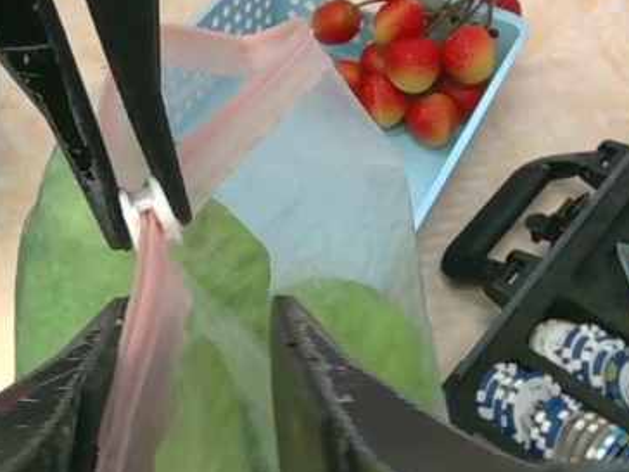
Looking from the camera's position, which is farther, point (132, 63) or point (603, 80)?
point (603, 80)

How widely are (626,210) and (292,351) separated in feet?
1.432

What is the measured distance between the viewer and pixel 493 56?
0.530m

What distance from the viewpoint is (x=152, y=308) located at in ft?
0.442

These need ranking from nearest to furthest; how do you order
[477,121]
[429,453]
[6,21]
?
[429,453] → [6,21] → [477,121]

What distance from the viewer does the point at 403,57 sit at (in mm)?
528

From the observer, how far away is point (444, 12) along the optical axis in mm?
544

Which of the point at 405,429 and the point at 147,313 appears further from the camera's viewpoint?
the point at 147,313

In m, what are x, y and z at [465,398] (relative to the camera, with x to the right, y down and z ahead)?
(0.078, 0.085, 0.409)

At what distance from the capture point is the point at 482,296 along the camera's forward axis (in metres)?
0.505

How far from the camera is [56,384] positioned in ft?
0.313

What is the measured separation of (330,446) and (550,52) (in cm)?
63.2

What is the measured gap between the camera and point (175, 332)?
14.1 cm

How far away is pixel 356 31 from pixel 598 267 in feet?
0.825

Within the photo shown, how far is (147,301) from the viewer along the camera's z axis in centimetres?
13.4

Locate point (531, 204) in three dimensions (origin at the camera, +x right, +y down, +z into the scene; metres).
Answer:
(0.149, -0.022, 0.541)

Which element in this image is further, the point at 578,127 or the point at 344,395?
the point at 578,127

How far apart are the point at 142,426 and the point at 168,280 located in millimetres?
31

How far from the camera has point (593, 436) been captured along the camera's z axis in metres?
0.386

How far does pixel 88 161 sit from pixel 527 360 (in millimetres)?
334

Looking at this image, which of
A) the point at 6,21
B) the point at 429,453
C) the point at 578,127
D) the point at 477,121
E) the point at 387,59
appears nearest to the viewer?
the point at 429,453

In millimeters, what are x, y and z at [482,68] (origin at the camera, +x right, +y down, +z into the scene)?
(115, -116, 528)

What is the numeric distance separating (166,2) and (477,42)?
12.04 inches
